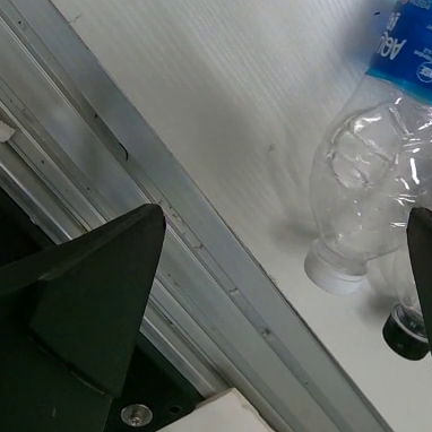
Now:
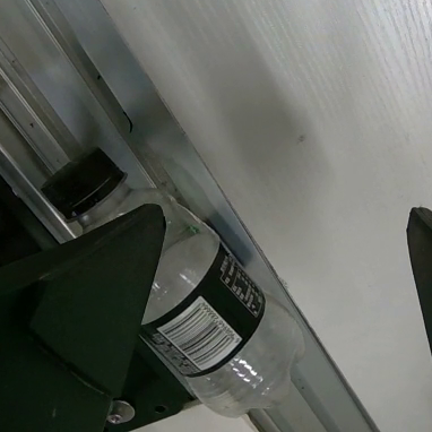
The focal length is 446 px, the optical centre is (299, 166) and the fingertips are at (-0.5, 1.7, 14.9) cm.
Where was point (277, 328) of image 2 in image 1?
[275, 327]
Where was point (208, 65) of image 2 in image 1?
[185, 94]
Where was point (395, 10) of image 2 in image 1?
[333, 33]
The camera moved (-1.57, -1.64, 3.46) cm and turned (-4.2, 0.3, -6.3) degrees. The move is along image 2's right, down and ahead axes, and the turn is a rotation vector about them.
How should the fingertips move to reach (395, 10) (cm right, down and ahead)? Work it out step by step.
Match in image 1: (333, 33)
Lens distortion: small
Corrected for the turn = (333, 33) rotated by (4.2, -0.3, 6.3) degrees = (348, 1)
Parallax in x = 348 − 395 = -47 px
Pixels from centre = 348 − 299 = 49 px
Depth = (focal length × move right − pixels from centre × move ahead) / parallax = (446 × (-1.57) − 49 × 3.46) / (-47) = (-700.22 − 169.54) / (-47) = -869.76 / (-47) = 18.5 cm
Right of the camera = (x − centre x) × depth / focal length = (395 − 299) × 18.5 / 446 = 4.0 cm
Down from the camera = (y − centre y) × depth / focal length = (10 − 166) × 18.5 / 446 = -6.5 cm
From the fingertips = (right, down, depth) − fingertips = (4.0, -6.5, 18.5) − (-0.5, 1.7, 14.9) = (4.5, -8.2, 3.6) cm
Between the fingers? no
